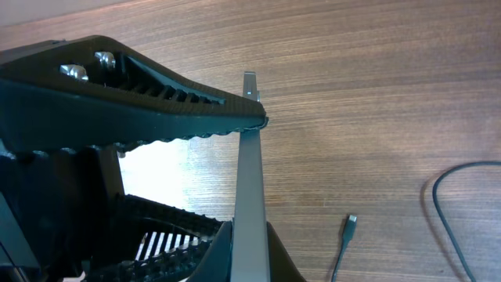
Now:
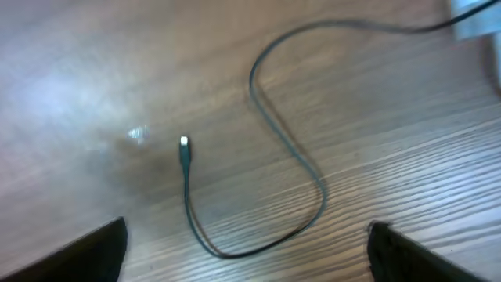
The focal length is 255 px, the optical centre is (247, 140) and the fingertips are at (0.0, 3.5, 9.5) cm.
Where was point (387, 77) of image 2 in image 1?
out of view
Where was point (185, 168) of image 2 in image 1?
[343, 244]
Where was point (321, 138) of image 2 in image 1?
out of view
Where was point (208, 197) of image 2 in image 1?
out of view
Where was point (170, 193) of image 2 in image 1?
[317, 262]
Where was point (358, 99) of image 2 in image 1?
out of view
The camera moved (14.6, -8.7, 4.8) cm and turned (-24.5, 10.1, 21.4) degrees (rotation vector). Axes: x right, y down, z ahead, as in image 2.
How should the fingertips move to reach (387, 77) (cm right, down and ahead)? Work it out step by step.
Match in image 1: out of view, so can't triangulate
Estimated depth ≈ 26.8 cm
Right of the camera = (x − centre x) × depth / focal length = (387 − 247) × 26.8 / 255 = 14.7 cm
Down from the camera = (y − centre y) × depth / focal length = (77 − 140) × 26.8 / 255 = -6.6 cm
From the fingertips = (right, down, depth) − fingertips = (14.7, -6.6, 26.8) − (0.0, 3.5, 9.5) = (14.7, -10.1, 17.3) cm
If I closed now, would that point be between the fingertips? no
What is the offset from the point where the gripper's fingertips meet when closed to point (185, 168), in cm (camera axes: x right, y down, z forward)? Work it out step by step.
Match in image 1: (343, 244)
Lens distortion: small
Corrected for the turn = (343, 244) rotated by (24.5, -10.1, -21.4) degrees = (300, 100)
Parallax in x = 300 − 185 = 115 px
Pixels from centre = 300 − 247 = 53 px
Depth = (focal length × move right − pixels from centre × move ahead) / parallax = (255 × 14.6 − 53 × 4.8) / 115 = (3723 − 254.4) / 115 = 3468.6 / 115 = 30.2 cm
Right of the camera = (x − centre x) × depth / focal length = (185 − 247) × 30.2 / 255 = -7.3 cm
Down from the camera = (y − centre y) × depth / focal length = (168 − 140) × 30.2 / 255 = 3.3 cm
From the fingertips = (right, down, depth) − fingertips = (-7.3, 3.3, 30.2) − (0.0, 3.5, 9.5) = (-7.3, -0.2, 20.7) cm
If I closed now, would that point be between the fingertips? no
